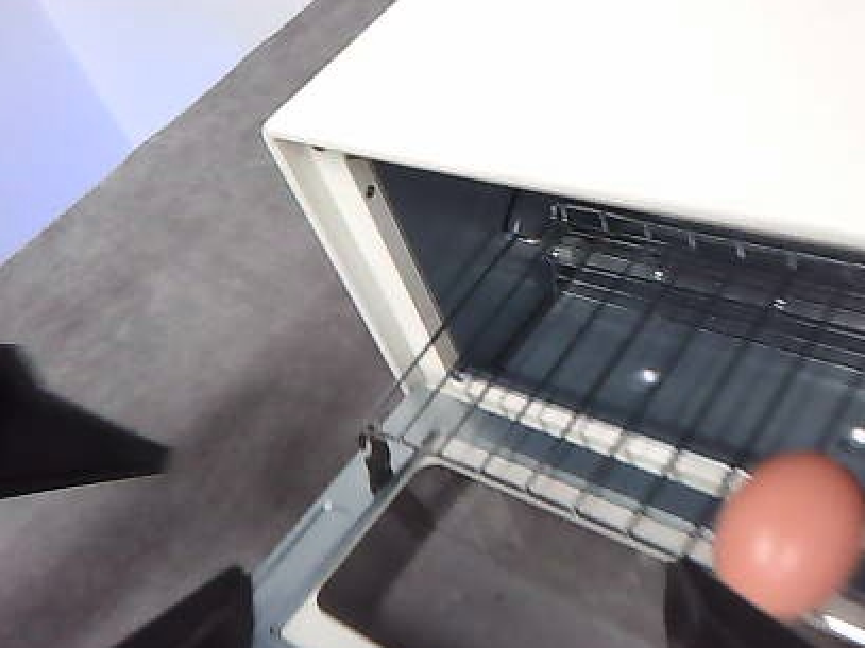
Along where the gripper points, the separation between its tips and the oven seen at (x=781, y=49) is 209mm.
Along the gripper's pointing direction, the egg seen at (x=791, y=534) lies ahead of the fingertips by 176mm.
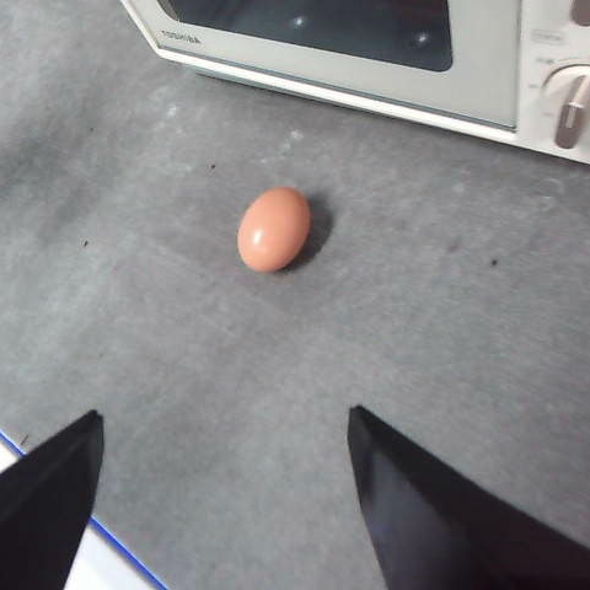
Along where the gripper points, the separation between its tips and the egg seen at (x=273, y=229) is 229mm.
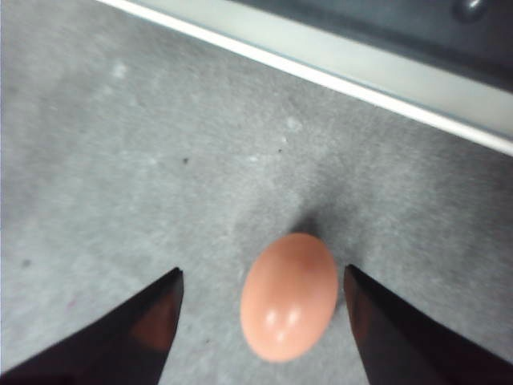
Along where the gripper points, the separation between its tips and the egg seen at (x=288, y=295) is 24mm.
